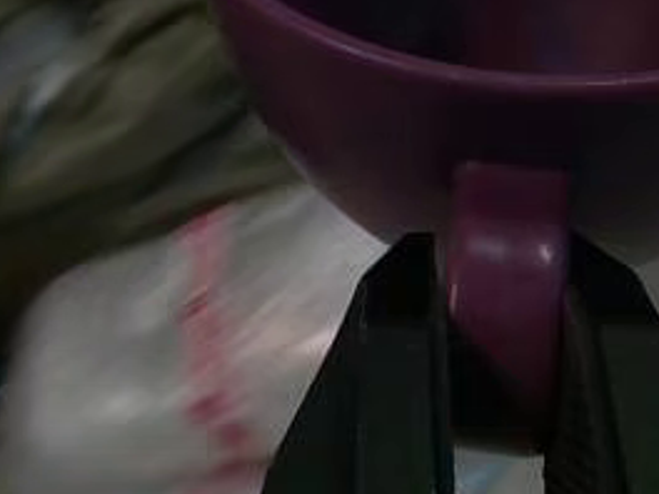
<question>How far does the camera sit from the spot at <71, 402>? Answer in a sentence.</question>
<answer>From where the picture was taken, the spot at <71, 402> is about 977 millimeters away.</answer>
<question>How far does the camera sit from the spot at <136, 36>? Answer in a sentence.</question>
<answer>From where the picture was taken, the spot at <136, 36> is about 1048 millimeters away.</answer>
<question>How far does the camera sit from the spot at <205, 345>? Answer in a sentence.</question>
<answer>From where the picture was taken, the spot at <205, 345> is about 951 millimeters away.</answer>
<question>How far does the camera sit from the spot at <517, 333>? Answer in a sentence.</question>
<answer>From where the picture was taken, the spot at <517, 333> is about 91 millimeters away.</answer>
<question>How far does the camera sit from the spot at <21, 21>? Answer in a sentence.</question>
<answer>From where the picture was taken, the spot at <21, 21> is about 1119 millimeters away.</answer>
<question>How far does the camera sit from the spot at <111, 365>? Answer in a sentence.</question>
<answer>From where the picture was taken, the spot at <111, 365> is about 978 millimeters away.</answer>
